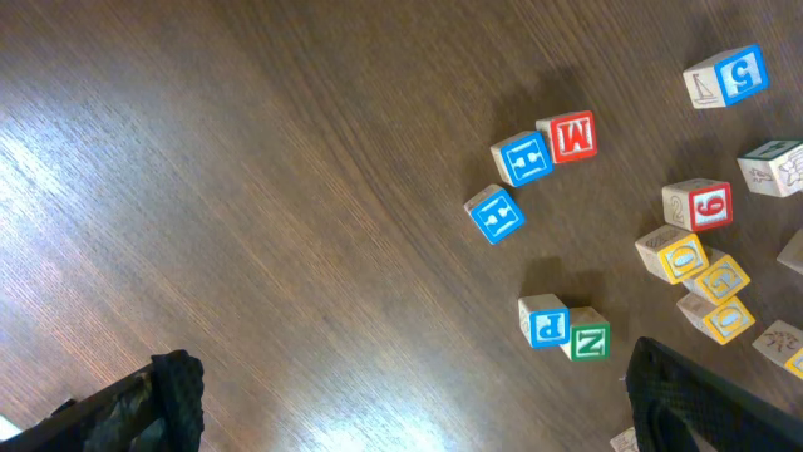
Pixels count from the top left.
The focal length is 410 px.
Input: What gripper opening do I need for the red-faced cube at pixel column 567, row 129? Answer in millimetres.
Output: Somewhere near 33 millimetres.
Input: Can I get the width of the green-faced cube at pixel column 586, row 347? Answer in millimetres.
Output: Close to 31 millimetres.
Input: Planning a pinch grasp on the blue-faced cube at pixel column 494, row 212: how wide is it? Answer in millimetres.
Output: It measures about 30 millimetres.
Input: Roughly how far is the blue-faced cube at pixel column 494, row 212 from the green-faced cube at pixel column 586, row 347 in the actual scene? Answer in millimetres.
Output: 131 millimetres or so.
